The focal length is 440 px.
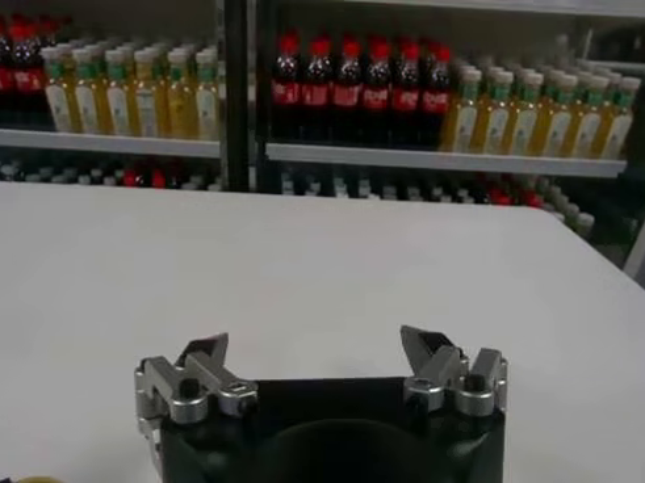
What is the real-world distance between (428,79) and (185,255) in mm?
793

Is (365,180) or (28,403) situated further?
(365,180)

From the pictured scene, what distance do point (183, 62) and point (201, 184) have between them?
1.074 feet

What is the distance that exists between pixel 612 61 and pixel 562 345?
119.5cm

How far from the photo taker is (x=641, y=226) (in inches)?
40.51

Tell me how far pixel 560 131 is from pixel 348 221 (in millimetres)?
783

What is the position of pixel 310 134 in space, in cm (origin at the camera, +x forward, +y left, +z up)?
(107.6, 3.0, 26.3)

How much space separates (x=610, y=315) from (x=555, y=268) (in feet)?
0.266

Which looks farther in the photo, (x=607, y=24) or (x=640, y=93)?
(x=607, y=24)

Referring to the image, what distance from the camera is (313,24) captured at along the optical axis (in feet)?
4.017

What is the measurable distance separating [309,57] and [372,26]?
12.00 inches

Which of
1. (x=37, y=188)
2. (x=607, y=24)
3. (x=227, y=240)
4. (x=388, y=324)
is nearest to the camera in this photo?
(x=388, y=324)

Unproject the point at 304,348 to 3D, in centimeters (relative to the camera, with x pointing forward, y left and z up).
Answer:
(33.9, 1.5, -8.4)

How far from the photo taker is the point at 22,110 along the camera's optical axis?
3.424ft

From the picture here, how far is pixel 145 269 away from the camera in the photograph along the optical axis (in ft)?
1.366

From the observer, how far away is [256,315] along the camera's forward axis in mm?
369

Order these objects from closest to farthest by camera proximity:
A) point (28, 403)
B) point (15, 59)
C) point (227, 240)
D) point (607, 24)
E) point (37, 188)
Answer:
point (28, 403) → point (227, 240) → point (37, 188) → point (15, 59) → point (607, 24)

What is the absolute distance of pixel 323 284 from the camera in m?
0.419

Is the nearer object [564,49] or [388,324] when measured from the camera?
[388,324]

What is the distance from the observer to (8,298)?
1.189 ft

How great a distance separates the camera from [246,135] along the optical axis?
979mm

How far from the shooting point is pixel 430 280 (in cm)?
44.0

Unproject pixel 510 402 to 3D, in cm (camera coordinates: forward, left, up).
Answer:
(30.8, -13.2, -11.3)
